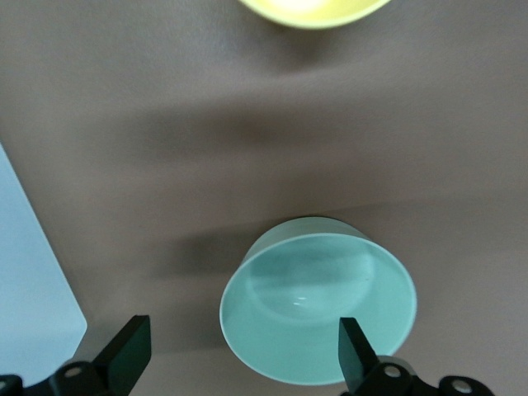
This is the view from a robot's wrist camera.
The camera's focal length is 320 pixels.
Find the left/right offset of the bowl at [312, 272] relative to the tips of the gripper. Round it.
Probably 4 cm right.
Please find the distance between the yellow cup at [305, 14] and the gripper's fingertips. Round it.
About 16 cm.
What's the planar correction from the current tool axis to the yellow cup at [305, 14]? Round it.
The gripper should go 3 cm right and 16 cm up.
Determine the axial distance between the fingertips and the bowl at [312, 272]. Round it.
Around 7 cm to go.
